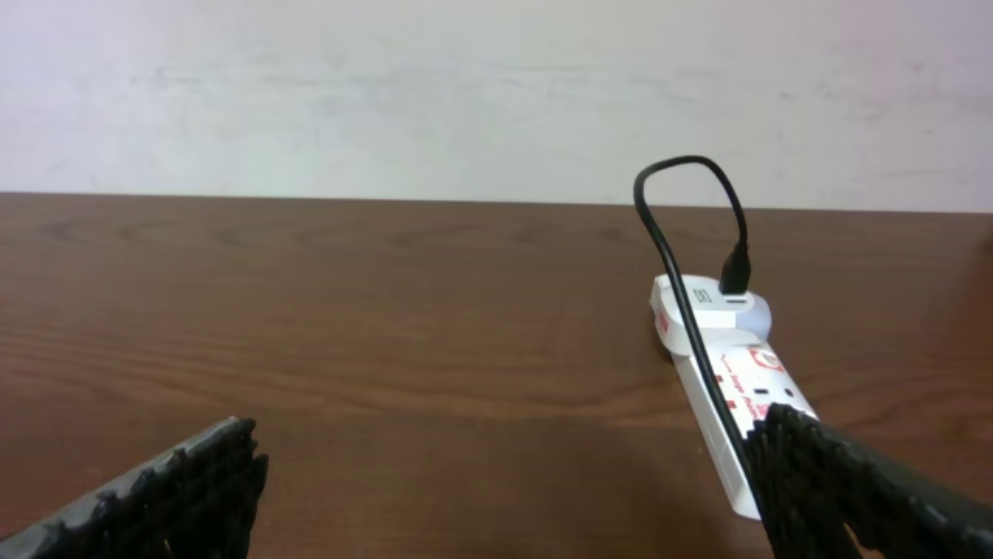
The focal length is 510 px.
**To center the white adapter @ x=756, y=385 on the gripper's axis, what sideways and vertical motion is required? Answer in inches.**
Move 6.3 inches right and 4.6 inches down.

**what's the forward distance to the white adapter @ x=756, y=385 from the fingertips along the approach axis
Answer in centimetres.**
I'd say 18.1 centimetres.

